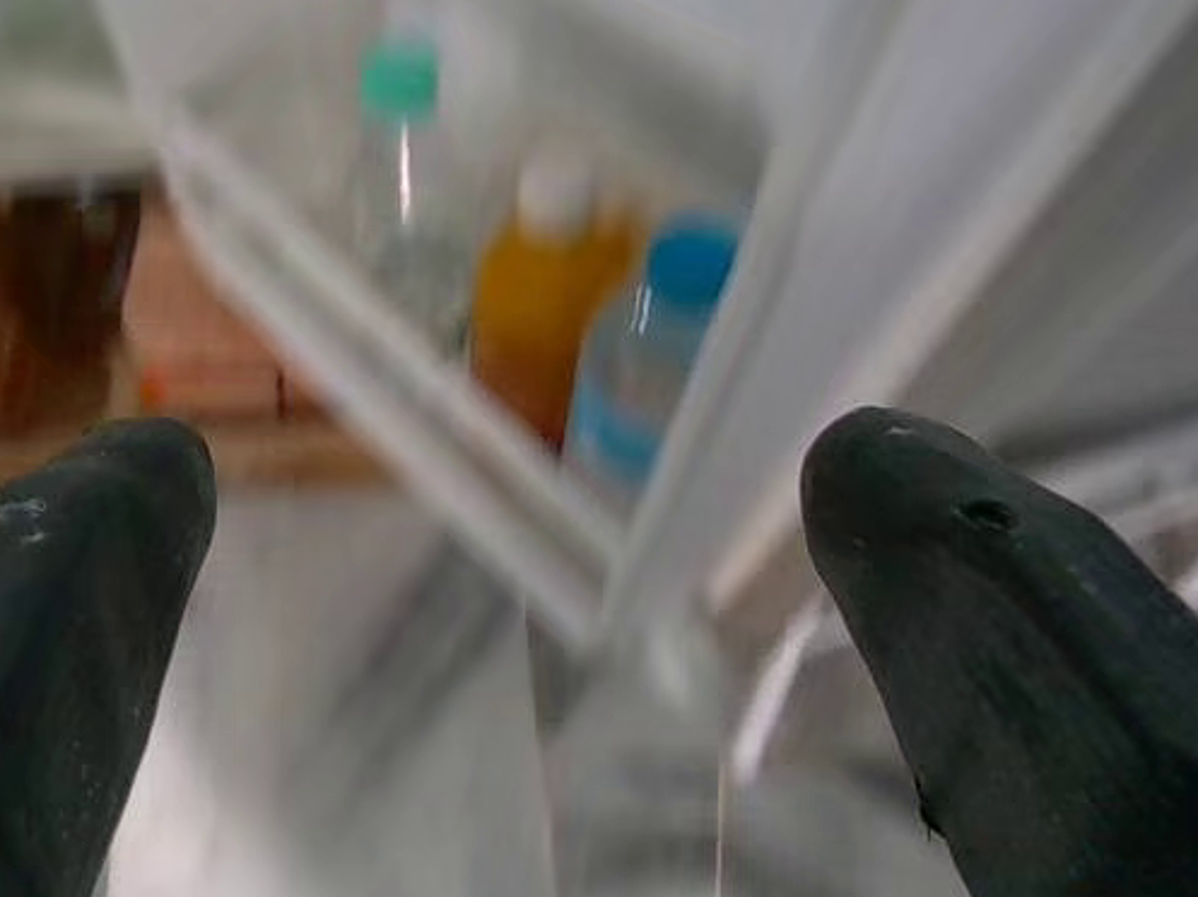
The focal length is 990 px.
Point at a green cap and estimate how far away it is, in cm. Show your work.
Pixel: (396, 85)
Endpoints: (360, 80), (437, 80)
Apparent size = 437 - 360 = 77 px
Real size ≈ 2.9 cm
Distance from the camera = focal length × real size / apparent size = 990 × 2.9 / 77 = 37.3 cm
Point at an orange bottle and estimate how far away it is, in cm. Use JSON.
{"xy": [531, 309], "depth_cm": 38.3}
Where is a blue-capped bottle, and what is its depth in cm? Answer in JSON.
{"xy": [644, 338], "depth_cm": 33.1}
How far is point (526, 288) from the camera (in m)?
0.380
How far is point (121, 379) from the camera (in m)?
0.885
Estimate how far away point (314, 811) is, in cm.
73.0
